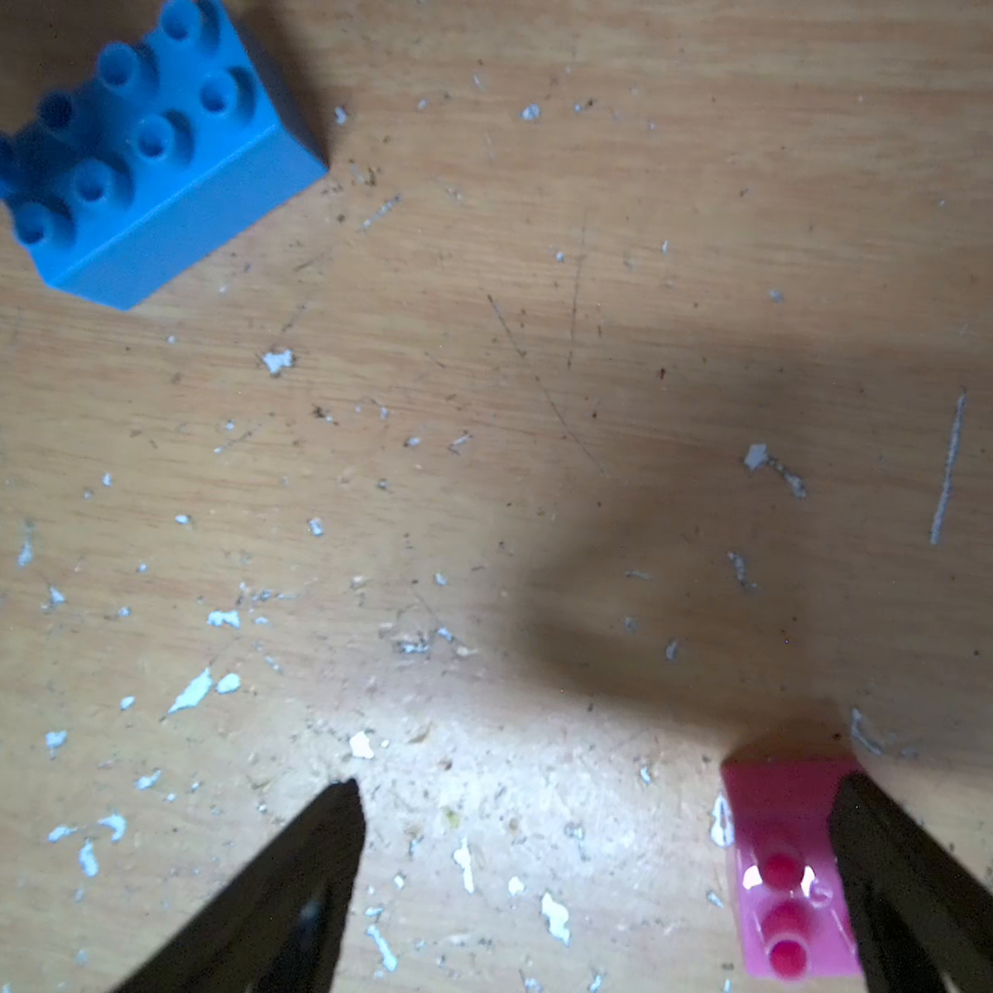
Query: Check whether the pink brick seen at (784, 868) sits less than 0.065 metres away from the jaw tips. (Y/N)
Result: Y
